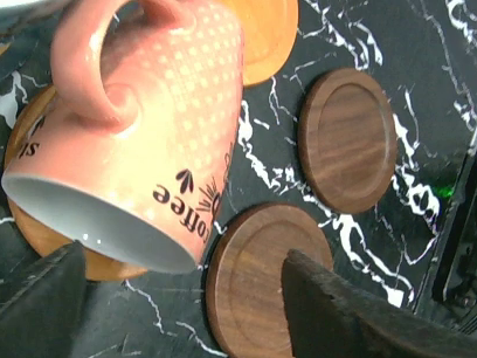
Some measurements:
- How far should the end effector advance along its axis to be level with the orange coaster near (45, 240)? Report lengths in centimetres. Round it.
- 2 centimetres.
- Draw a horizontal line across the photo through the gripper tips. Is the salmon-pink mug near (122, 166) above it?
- Yes.
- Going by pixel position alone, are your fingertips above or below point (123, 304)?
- Above.
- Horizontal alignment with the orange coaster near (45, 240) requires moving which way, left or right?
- Left.
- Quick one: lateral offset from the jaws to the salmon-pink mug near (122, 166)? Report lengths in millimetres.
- Left: 15 millimetres.
